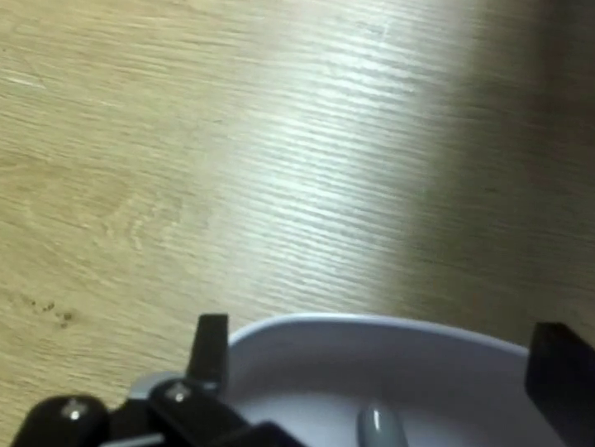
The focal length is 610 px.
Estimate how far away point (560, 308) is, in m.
0.283
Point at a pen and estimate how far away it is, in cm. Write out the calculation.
Pixel: (383, 439)
Endpoints: (358, 446), (404, 434)
Size in the image = sqrt((404 - 358)^2 + (446 - 434)^2) = 48 px
Actual size: about 2.0 cm
Distance from the camera = focal length * actual size / size in the image = 610 * 2.0 / 48 = 25.4 cm
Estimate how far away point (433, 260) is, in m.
0.289
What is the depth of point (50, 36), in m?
0.328
